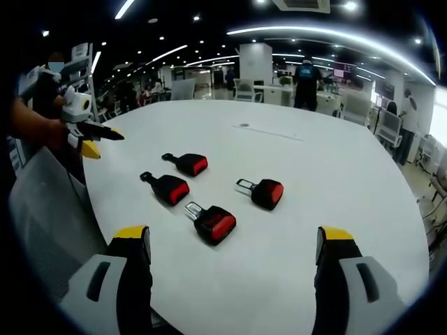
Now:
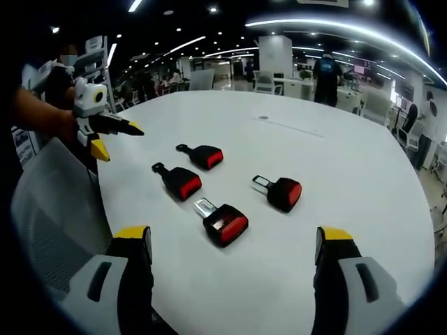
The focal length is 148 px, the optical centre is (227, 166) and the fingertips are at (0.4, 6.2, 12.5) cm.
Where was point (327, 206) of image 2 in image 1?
[310, 204]
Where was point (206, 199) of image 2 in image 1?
[195, 203]
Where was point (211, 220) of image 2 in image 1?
[201, 221]
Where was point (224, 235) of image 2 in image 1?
[215, 233]
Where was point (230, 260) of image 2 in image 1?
[221, 259]
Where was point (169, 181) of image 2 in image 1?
[158, 188]
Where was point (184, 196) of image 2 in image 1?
[173, 201]
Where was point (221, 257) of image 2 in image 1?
[213, 256]
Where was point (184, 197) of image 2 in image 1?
[173, 202]
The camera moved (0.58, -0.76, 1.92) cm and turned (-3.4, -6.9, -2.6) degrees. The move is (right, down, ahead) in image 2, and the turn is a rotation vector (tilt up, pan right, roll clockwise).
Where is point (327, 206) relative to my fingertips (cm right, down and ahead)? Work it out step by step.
Same point in image 1: (310, 204)
Lens distortion: too large to triangulate
Estimated depth ≈ 22.2 cm
Right of the camera ≈ 18.7 cm
Down from the camera ≈ 7.6 cm
From the fingertips = (right, down, depth) - fingertips = (18.7, 7.6, 22.2) - (0.4, 6.2, 12.5) = (18.3, 1.4, 9.7) cm
Is that point where the fingertips would close? no
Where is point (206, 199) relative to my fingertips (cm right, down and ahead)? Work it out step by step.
Same point in image 1: (195, 203)
Lens distortion: small
Without the rotation = (195, 203) rotated by (3.4, 6.9, 2.6) degrees = (212, 192)
Disparity in y = 192 - 199 = -7 px, too small to triangulate
Estimated depth ≈ 25.0 cm
Right of the camera ≈ -3.7 cm
Down from the camera ≈ 5.8 cm
From the fingertips = (right, down, depth) - fingertips = (-3.7, 5.8, 25.0) - (0.4, 6.2, 12.5) = (-4.1, -0.4, 12.5) cm
Is that point where the fingertips would close? no
